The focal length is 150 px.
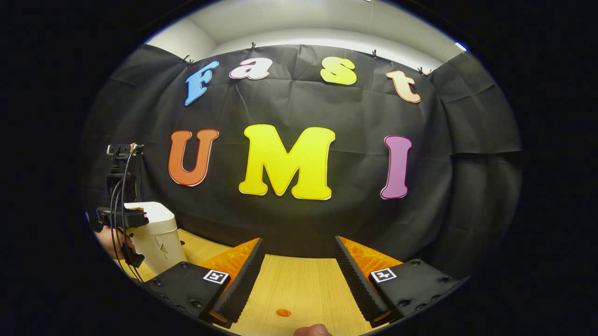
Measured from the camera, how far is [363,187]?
54.8cm

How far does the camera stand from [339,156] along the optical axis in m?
0.551

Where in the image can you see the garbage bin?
[161,242]

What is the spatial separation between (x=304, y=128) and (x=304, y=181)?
235mm

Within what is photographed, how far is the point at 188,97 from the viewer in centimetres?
55.2

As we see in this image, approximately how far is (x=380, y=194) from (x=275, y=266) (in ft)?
1.866

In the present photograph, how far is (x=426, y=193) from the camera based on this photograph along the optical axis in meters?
0.554

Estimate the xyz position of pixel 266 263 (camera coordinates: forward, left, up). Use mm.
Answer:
(536, 152, -458)

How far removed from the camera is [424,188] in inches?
21.83

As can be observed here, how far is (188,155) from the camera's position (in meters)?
0.560

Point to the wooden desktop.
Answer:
(299, 289)

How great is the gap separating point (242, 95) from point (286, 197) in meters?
0.562

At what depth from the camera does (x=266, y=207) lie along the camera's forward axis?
0.562 meters

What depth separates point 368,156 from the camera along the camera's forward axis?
54.7 cm

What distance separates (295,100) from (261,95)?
0.524 feet

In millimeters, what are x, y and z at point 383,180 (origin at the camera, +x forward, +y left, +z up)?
(545, -340, -39)
